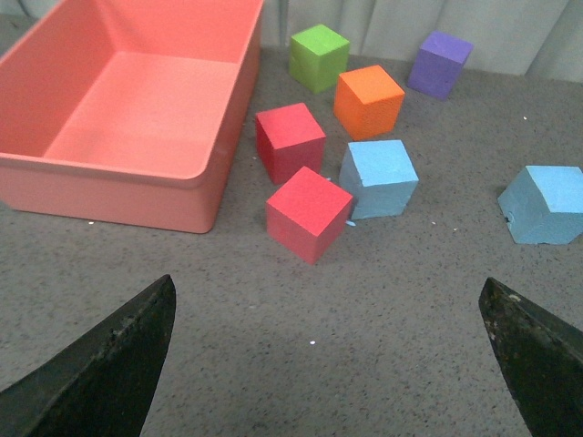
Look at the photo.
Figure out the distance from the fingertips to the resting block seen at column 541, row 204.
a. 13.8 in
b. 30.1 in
a
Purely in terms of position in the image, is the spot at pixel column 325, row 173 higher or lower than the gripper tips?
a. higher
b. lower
a
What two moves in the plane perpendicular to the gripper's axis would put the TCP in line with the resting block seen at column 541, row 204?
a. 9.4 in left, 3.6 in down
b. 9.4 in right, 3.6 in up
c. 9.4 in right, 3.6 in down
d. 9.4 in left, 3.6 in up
c
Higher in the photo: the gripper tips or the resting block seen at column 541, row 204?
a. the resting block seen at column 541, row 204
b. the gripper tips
a
